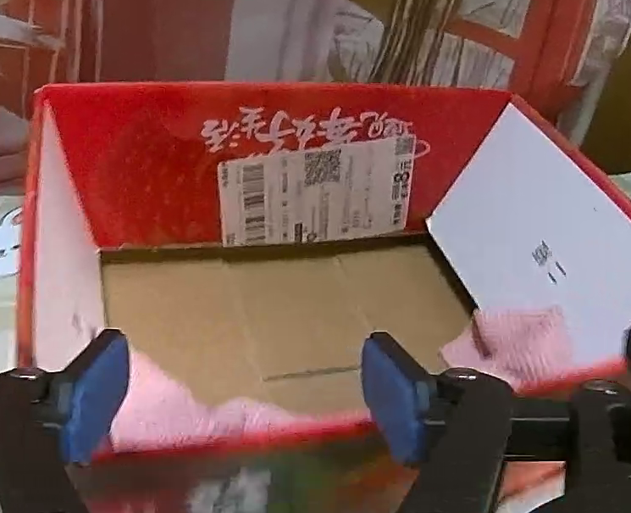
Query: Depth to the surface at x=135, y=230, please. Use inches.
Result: Maybe 14 inches.
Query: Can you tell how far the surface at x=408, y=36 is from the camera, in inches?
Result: Estimated at 21 inches.
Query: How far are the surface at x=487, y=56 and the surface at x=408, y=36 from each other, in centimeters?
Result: Roughly 8 centimeters in a straight line.
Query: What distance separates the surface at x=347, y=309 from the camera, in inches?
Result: I'd say 15 inches.
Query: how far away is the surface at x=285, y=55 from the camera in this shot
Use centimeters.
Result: 51 centimeters from the camera.
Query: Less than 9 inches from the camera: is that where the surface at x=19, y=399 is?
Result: yes
